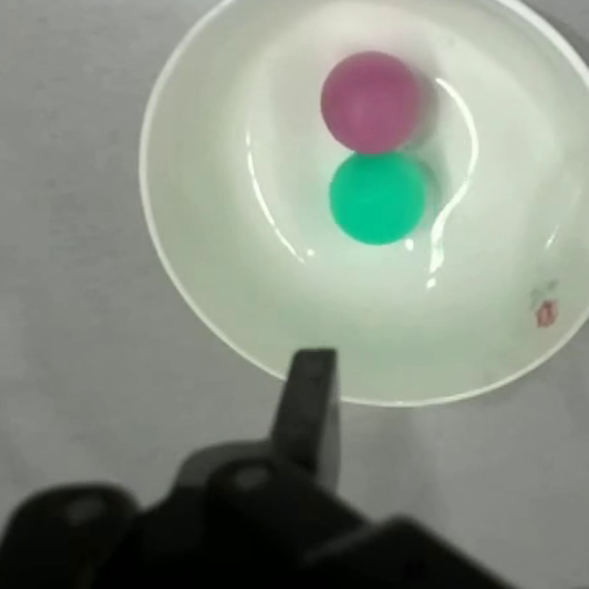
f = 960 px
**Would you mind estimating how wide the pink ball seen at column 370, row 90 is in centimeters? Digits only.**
3.8

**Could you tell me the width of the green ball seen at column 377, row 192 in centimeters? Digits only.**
3.8

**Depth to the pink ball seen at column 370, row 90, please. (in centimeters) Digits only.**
36.9

